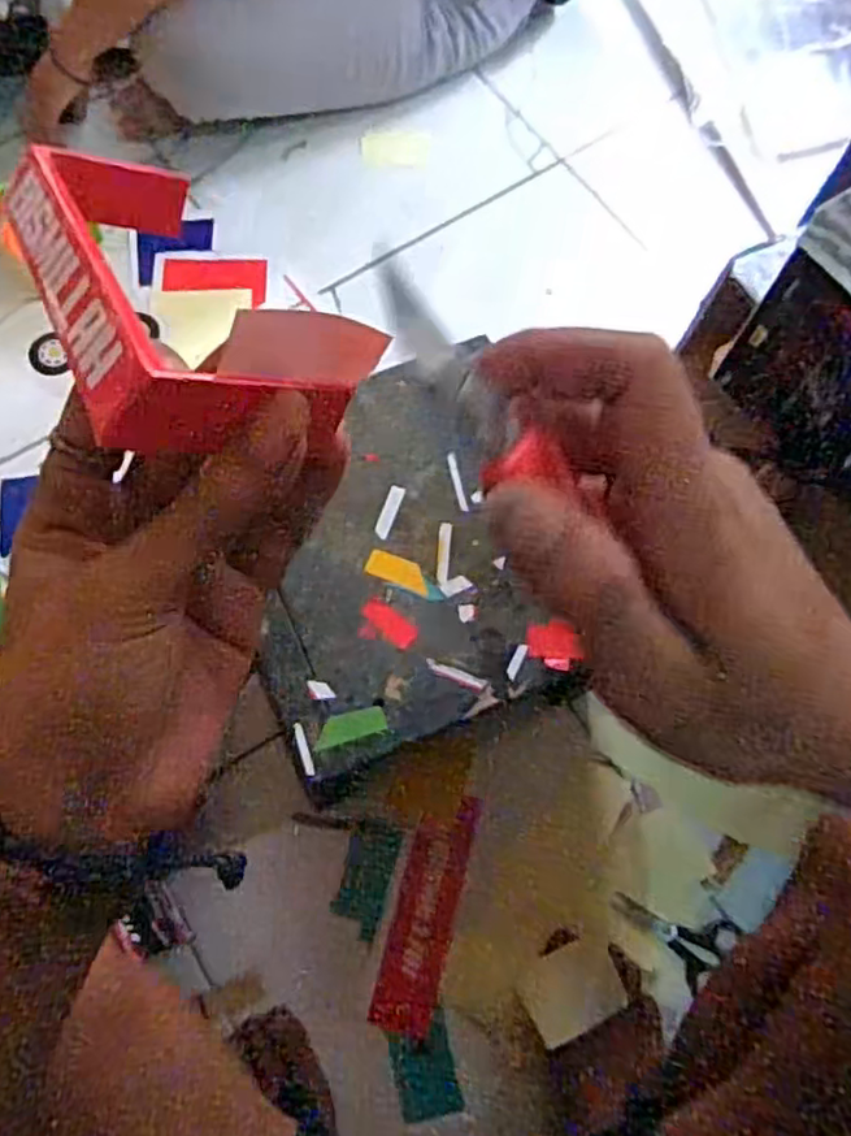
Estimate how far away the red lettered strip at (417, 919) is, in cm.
72.6
